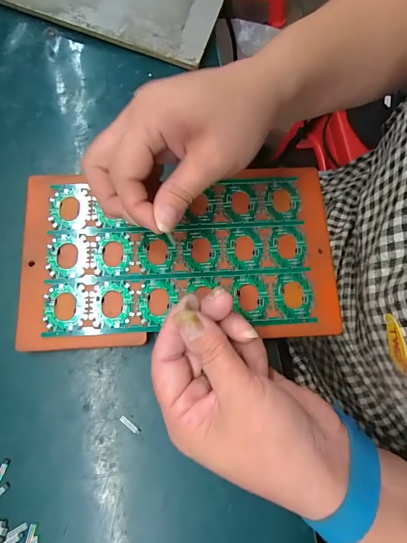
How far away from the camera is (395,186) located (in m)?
0.22

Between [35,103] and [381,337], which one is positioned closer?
[381,337]

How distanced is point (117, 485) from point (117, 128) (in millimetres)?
237

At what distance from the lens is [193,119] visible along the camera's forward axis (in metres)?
0.18

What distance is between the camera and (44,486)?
0.776 feet

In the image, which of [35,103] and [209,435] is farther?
[35,103]

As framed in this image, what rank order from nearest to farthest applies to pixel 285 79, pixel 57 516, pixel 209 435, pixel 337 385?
pixel 209 435, pixel 285 79, pixel 57 516, pixel 337 385

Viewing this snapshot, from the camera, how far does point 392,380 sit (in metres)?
0.22

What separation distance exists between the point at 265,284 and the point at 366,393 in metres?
0.14

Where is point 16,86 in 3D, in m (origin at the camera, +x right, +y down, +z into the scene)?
(-0.174, -0.172, 0.316)

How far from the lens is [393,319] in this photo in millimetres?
199

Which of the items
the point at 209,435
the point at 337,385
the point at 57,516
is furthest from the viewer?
the point at 337,385

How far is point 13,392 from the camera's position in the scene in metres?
0.25

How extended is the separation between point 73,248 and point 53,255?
0.01 m

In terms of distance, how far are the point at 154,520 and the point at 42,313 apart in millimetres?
163

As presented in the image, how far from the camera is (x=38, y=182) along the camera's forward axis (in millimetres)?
275

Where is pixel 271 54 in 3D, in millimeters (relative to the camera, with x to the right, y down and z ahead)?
(40, -129, 201)

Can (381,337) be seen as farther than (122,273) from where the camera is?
No

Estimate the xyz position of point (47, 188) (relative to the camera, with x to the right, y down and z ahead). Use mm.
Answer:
(-126, -67, 274)

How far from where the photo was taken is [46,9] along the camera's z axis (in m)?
0.32

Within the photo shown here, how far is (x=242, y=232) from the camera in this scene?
270 millimetres

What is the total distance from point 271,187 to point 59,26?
0.870ft

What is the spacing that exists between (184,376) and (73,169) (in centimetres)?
21.1
